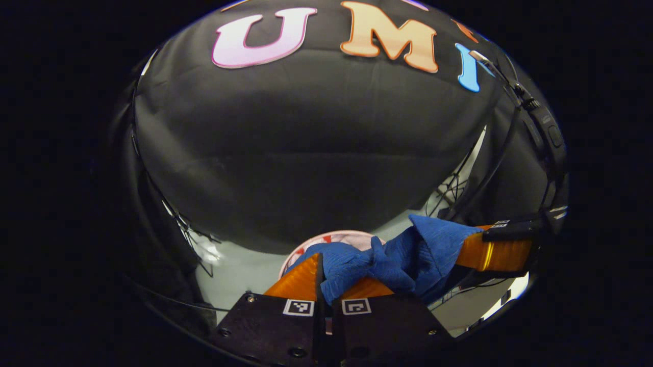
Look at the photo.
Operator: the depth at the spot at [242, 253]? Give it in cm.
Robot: 85 centimetres.
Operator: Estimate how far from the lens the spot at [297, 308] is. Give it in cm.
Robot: 6 centimetres.
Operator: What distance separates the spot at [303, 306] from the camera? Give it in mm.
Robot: 64 millimetres.
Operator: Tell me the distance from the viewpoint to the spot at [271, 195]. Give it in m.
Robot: 0.56 metres.
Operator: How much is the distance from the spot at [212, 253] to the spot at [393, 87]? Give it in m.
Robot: 1.33 metres.
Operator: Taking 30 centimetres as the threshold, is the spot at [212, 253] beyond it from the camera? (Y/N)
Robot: Y.
